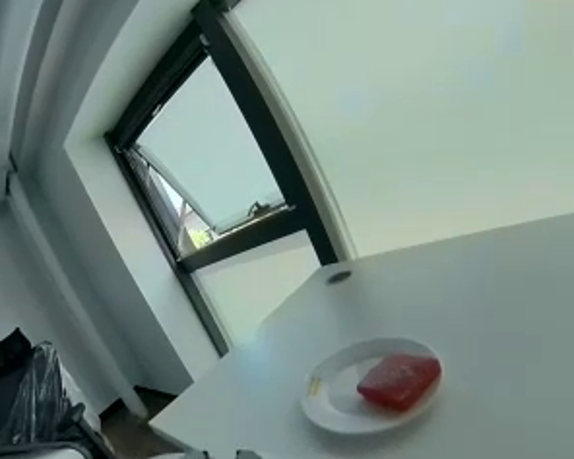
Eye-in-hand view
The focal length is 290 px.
From the plate seen at [330, 392] to the surface at [43, 198] it is 2.31 m.
From the surface at [241, 285] to the surface at [59, 237] it is 1.40 m.
From the surface at [220, 254] to the surface at [448, 347] it is 1.23 m.
